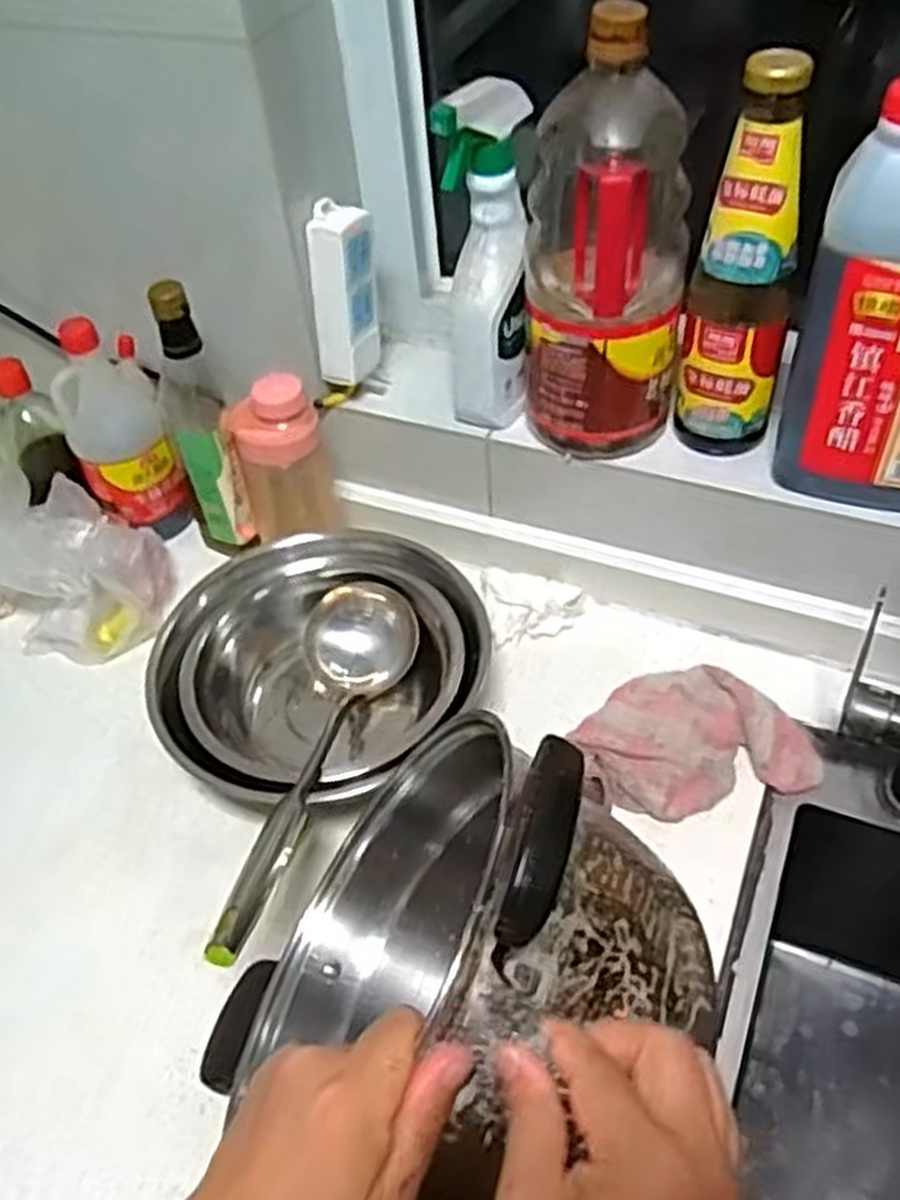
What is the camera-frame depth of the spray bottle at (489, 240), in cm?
69.4
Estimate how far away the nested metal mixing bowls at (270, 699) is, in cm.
71.6
